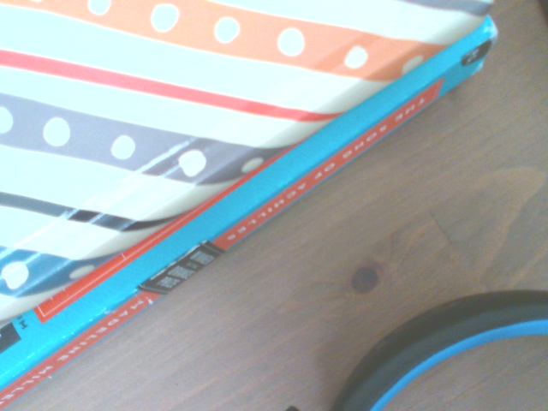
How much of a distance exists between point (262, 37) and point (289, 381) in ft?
0.345

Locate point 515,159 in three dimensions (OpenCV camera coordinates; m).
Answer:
(0.075, -0.013, 0.164)

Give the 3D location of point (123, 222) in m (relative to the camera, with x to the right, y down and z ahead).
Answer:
(-0.031, 0.004, 0.107)

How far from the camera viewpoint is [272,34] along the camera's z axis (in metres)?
0.108

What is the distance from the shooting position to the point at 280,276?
6.49 inches

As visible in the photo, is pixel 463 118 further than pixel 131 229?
Yes

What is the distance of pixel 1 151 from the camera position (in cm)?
10.8

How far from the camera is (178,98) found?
0.108 meters

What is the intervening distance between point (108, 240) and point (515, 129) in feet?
0.418

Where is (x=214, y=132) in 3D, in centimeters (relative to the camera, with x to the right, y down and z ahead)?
(-1.3, -1.4, 10.7)

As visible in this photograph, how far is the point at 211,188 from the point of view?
110 mm

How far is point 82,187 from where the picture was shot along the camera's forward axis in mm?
107

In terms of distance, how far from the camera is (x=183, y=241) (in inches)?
5.47

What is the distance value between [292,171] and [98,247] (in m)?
0.055

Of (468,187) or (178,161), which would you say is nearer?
(178,161)

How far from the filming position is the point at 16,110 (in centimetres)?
10.9

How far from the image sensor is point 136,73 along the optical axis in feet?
0.357

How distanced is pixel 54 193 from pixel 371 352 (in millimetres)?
100

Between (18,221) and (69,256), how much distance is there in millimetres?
13
